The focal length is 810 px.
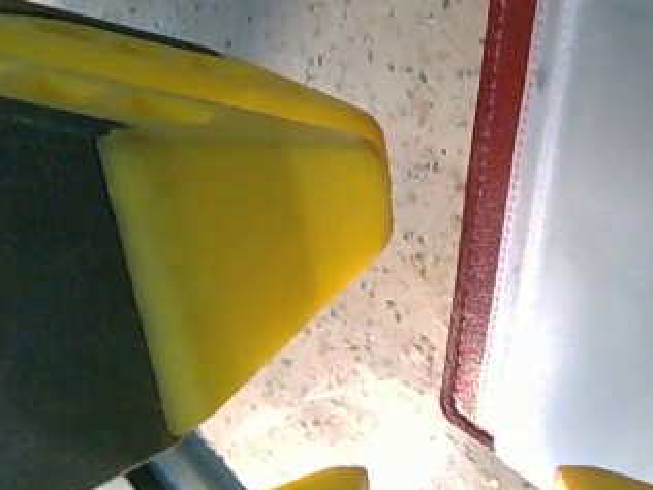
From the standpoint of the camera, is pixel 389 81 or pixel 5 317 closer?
pixel 5 317

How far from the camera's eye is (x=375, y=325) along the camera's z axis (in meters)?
0.201

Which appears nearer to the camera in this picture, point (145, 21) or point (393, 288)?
point (393, 288)

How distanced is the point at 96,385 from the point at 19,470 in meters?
0.013

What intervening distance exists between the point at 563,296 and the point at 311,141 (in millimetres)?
60

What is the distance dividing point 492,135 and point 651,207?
0.035m

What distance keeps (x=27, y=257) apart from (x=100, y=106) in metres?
0.019

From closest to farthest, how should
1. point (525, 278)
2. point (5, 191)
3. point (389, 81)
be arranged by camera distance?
point (5, 191), point (525, 278), point (389, 81)

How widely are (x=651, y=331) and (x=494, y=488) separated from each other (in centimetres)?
7.1

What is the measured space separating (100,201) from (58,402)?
0.023m

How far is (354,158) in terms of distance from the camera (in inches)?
4.06

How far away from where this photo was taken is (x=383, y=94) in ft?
0.579

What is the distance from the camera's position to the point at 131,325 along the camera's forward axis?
0.090m

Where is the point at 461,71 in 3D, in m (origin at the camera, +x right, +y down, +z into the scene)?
(0.027, -0.034, 0.155)

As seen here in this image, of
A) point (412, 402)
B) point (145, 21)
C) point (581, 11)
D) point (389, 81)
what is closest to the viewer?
point (581, 11)

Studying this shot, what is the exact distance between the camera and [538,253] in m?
0.138

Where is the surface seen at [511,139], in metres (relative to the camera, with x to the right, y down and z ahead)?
(0.032, -0.018, 0.138)

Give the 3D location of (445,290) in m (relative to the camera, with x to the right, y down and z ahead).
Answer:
(0.026, 0.010, 0.176)

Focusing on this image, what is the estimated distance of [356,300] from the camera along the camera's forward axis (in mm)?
206

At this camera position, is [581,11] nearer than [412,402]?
Yes

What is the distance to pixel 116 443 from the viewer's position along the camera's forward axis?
95 millimetres

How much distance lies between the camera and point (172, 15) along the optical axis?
247 mm

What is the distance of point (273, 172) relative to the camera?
0.312 feet
